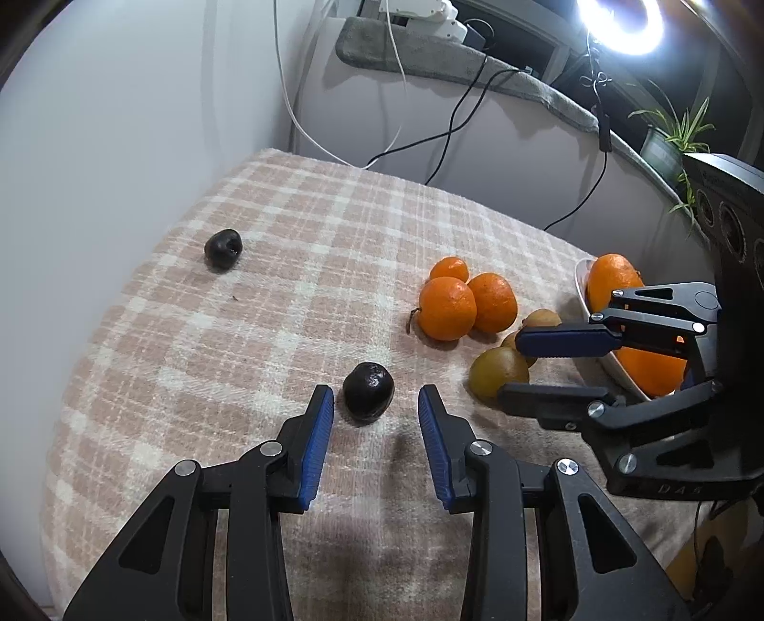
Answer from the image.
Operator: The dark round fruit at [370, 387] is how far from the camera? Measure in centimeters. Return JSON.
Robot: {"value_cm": 11.8}
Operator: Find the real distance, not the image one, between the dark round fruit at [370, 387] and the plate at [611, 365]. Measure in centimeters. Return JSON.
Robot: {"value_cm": 19.3}
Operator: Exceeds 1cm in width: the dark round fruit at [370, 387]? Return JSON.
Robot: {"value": true}
